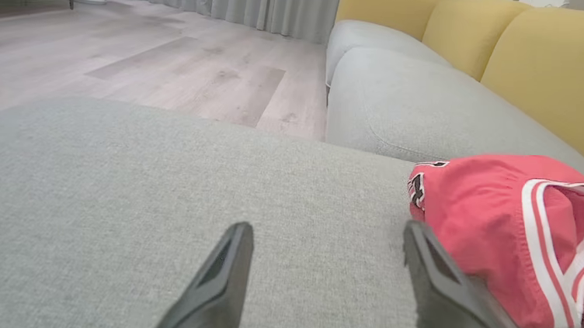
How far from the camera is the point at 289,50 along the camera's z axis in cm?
310.6

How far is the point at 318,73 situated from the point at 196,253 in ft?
8.084

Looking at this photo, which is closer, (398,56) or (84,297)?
(84,297)

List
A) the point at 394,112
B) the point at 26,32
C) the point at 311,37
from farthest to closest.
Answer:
the point at 311,37
the point at 26,32
the point at 394,112

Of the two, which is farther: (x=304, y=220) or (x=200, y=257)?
(x=304, y=220)

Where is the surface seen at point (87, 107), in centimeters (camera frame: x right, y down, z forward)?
(-23.0, -6.3, 45.3)

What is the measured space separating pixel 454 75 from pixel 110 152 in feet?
4.213

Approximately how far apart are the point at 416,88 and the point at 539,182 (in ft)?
2.421

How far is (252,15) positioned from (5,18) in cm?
206.2

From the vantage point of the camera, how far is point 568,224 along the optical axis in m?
0.239

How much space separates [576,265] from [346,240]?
176 millimetres

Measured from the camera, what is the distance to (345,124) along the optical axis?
883 mm

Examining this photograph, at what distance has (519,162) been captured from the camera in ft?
0.982

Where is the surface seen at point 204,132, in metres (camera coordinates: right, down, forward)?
(-0.096, -0.034, 0.438)

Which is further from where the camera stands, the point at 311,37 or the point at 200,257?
the point at 311,37

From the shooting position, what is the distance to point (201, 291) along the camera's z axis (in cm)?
7.9

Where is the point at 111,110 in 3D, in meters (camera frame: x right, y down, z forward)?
(-0.201, -0.059, 0.450)

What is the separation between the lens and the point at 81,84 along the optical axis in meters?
1.547

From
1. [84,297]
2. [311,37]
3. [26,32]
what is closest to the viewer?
[84,297]

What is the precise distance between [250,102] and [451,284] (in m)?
1.737

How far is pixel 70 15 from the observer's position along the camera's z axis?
258.1 centimetres

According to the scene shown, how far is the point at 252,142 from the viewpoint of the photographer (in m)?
0.434

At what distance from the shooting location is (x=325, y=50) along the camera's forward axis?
3567 mm
